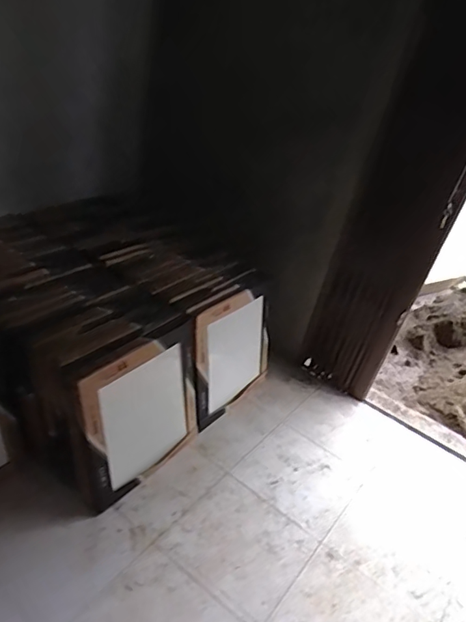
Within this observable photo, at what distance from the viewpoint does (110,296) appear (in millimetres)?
1703

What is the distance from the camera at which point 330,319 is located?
2211 mm

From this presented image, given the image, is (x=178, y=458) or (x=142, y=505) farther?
(x=178, y=458)

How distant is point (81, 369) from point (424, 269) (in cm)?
132.8

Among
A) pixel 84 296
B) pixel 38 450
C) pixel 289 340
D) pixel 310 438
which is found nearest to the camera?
pixel 38 450

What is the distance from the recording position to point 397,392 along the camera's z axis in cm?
268.0

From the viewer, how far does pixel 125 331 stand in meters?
1.550

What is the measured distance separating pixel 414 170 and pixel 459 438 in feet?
3.759

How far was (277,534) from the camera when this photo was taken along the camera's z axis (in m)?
1.579

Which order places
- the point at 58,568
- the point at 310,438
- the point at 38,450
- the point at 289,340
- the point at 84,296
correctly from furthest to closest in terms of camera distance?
the point at 289,340, the point at 310,438, the point at 84,296, the point at 38,450, the point at 58,568

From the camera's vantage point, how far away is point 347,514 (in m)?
1.696

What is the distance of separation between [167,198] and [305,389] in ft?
3.430

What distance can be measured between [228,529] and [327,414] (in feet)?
2.504

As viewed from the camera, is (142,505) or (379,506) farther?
(379,506)

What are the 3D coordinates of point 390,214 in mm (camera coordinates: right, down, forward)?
(593, -360, 1949)

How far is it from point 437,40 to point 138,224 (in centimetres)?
122.4

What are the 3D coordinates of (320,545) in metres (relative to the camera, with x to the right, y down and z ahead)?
(0.282, 0.760, 1.569)

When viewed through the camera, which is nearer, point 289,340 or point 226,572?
point 226,572

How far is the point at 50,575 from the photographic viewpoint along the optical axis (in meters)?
1.291

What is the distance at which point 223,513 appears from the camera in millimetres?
1581

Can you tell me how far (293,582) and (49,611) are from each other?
2.323 feet

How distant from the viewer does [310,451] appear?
6.285 ft

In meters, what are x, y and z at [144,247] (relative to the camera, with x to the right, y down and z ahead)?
(-0.369, -0.261, 2.029)
